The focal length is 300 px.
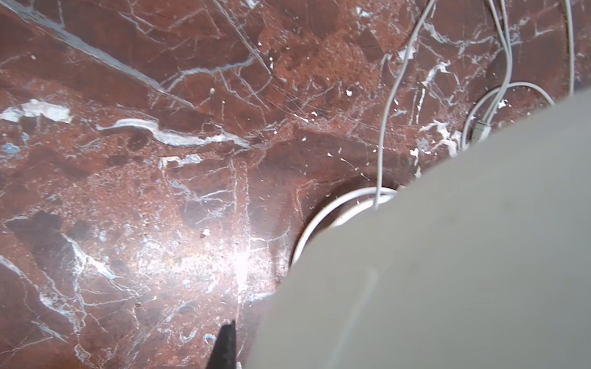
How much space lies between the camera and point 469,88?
0.376m

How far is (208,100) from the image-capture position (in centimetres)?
24.7

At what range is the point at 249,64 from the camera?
257mm

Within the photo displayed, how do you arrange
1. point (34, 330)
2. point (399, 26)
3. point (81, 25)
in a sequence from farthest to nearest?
point (399, 26) → point (34, 330) → point (81, 25)

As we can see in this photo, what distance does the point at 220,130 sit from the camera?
256mm

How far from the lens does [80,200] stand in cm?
21.6

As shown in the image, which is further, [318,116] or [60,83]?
[318,116]

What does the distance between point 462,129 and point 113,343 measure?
427 mm

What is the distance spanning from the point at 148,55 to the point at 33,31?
0.079 m

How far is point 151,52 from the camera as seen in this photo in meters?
0.220

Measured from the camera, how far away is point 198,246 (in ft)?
0.872

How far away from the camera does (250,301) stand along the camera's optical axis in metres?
0.299

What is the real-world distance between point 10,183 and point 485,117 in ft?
1.554

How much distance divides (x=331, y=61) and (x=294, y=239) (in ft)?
0.552

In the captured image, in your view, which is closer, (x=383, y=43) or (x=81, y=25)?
(x=81, y=25)

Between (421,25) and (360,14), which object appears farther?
(421,25)

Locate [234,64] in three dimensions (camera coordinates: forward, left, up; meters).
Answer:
(0.251, 0.055, 0.098)

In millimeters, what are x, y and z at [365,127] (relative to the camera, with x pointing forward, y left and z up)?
(322, -70, 56)

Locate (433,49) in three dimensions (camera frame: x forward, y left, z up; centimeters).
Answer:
(34.3, -14.5, 13.7)

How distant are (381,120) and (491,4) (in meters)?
0.182

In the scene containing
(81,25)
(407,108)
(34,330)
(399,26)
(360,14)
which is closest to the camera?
(81,25)

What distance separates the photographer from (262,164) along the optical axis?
27.9cm

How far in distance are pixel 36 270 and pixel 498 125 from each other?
513 mm
